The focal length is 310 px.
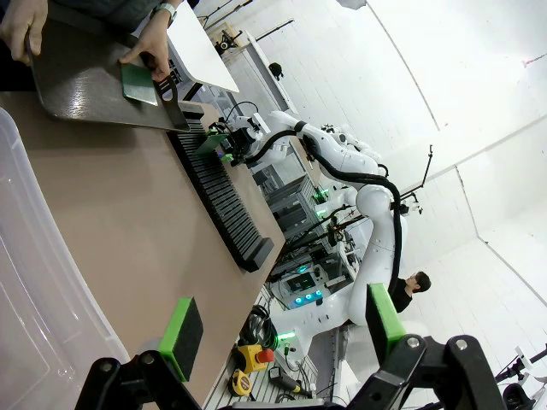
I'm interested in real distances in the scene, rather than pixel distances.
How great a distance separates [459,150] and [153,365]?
4706 millimetres

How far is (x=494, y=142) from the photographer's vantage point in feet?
11.863

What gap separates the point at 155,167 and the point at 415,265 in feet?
15.733

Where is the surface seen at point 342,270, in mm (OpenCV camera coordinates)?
(626, 556, 2751)

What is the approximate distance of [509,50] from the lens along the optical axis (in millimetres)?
3020

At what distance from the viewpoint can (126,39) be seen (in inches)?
24.39

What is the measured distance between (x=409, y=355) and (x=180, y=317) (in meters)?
0.098

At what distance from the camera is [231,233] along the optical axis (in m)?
0.776

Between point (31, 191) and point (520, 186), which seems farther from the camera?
point (520, 186)

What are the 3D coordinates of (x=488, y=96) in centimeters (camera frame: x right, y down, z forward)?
(302.1, -158.5, 341.7)

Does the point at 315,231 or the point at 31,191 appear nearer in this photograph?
the point at 31,191

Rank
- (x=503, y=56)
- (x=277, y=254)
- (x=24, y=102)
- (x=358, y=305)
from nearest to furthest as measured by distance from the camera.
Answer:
(x=24, y=102) < (x=358, y=305) < (x=277, y=254) < (x=503, y=56)

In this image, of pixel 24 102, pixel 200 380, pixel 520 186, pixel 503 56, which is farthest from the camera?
pixel 520 186

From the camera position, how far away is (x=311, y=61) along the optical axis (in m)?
3.948

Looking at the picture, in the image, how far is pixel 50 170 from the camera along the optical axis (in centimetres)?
37.4

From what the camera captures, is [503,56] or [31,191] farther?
[503,56]

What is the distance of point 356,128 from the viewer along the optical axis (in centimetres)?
413.7

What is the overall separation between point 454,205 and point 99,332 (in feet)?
15.867

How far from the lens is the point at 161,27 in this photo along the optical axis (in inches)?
22.74

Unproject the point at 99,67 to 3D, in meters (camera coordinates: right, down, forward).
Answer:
(-0.341, -0.277, 0.495)

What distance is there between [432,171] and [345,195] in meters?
2.101

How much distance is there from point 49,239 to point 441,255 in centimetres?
508.9

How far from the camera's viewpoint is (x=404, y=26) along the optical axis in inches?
134.12
